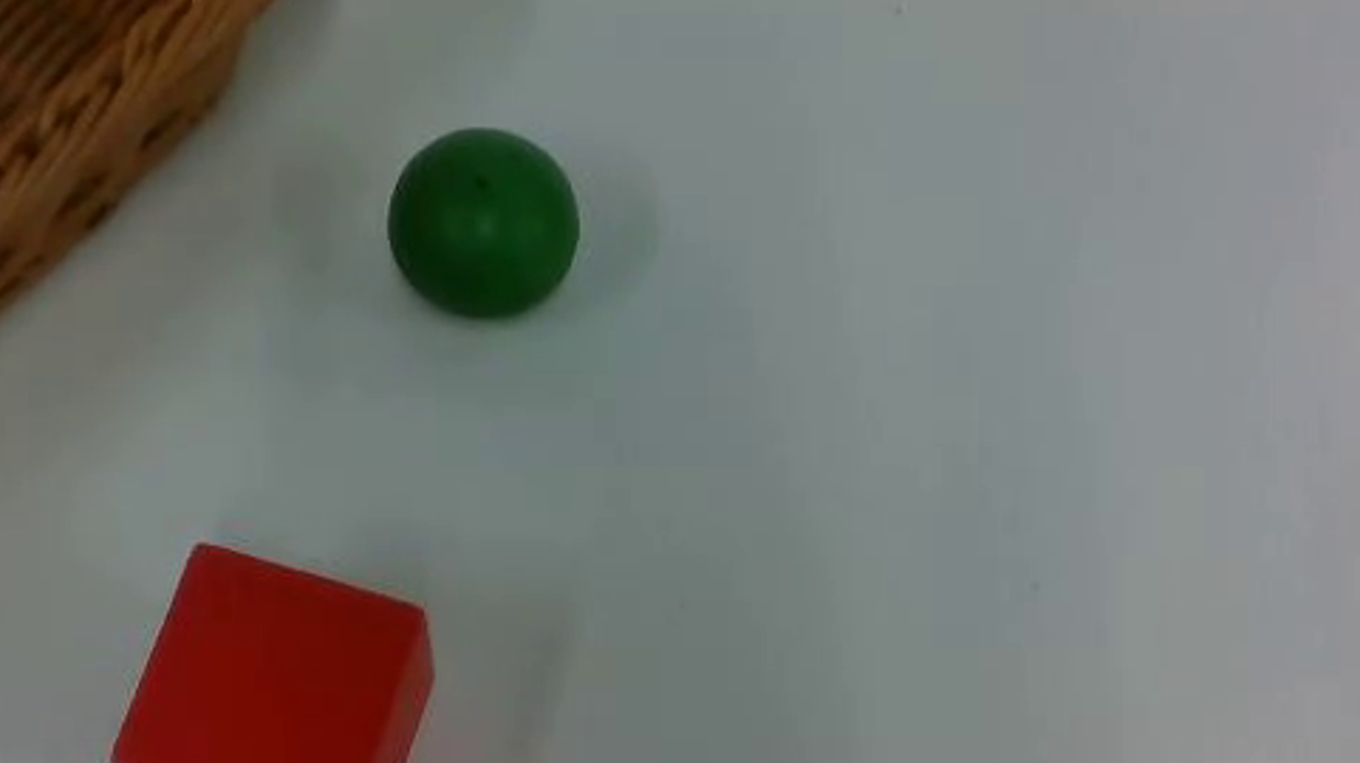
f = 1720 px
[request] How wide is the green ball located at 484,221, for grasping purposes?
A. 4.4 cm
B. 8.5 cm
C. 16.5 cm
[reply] A.
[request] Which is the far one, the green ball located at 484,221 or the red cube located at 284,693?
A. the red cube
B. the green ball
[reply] B.
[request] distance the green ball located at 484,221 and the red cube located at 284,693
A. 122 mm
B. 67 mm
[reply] A.
